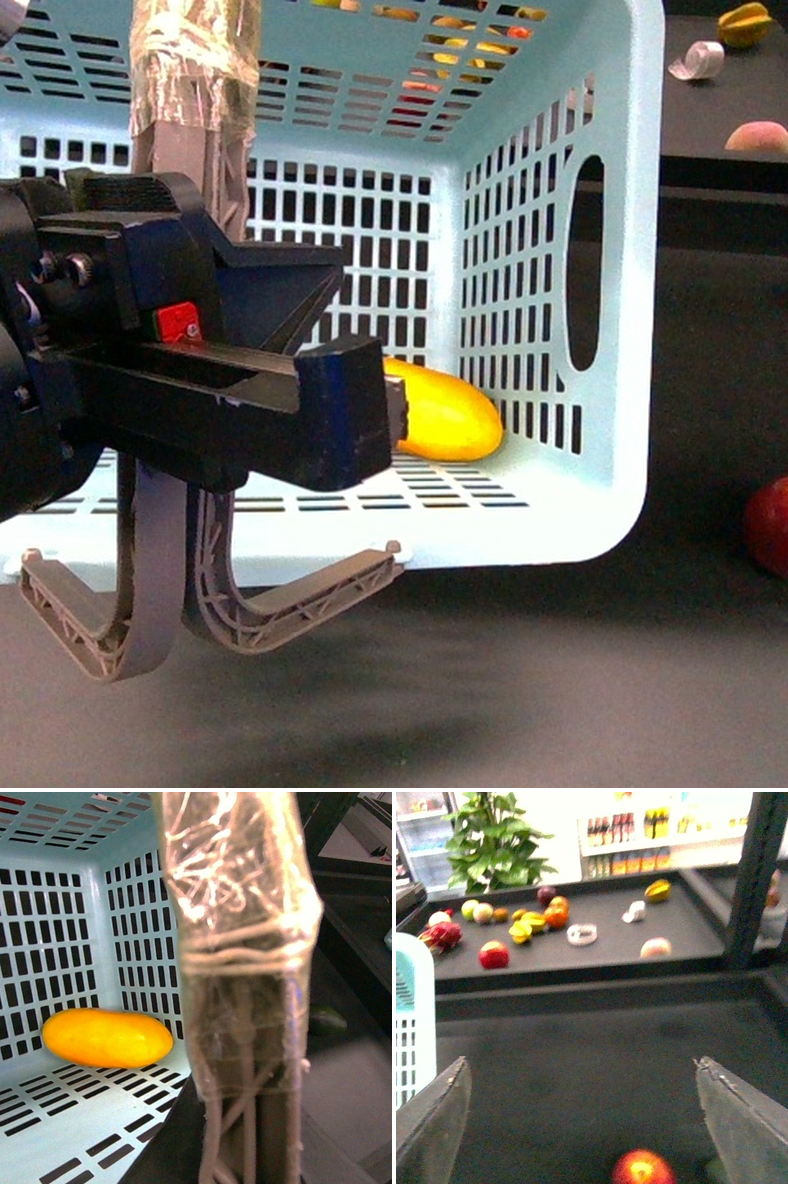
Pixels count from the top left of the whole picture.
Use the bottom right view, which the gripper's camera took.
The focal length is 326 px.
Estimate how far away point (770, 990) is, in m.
0.674
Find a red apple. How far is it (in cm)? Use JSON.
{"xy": [642, 1170], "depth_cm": 41.8}
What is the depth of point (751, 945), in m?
0.714
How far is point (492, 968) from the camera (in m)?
1.011
